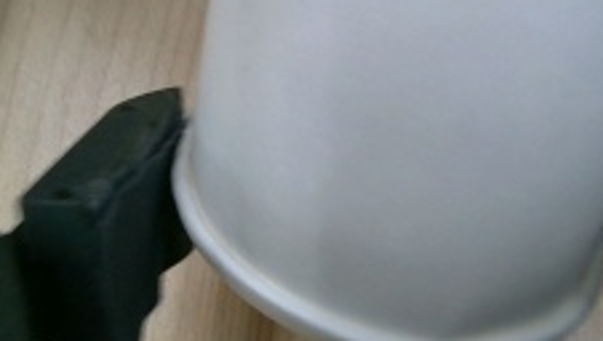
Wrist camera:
camera-to-pixel (382, 337) distance (m): 0.07
camera-to-pixel (340, 299) distance (m): 0.07
camera-to-pixel (129, 299) distance (m): 0.07
camera-to-pixel (1, 139) distance (m): 0.15
camera-to-pixel (190, 270) distance (m): 0.15
